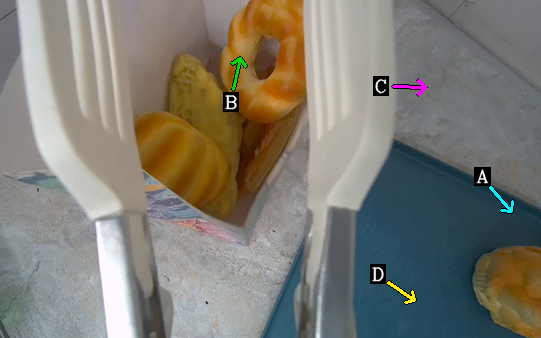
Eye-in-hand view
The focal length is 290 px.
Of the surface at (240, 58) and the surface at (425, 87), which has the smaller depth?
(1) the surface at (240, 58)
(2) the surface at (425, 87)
(1) the surface at (240, 58)

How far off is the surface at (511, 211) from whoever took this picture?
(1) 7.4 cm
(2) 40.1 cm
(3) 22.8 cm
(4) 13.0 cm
(2) 40.1 cm

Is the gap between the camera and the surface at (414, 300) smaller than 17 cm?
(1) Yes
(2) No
(2) No

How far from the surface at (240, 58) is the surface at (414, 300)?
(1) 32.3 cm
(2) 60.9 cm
(1) 32.3 cm

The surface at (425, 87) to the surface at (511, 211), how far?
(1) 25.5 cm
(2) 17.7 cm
(2) 17.7 cm

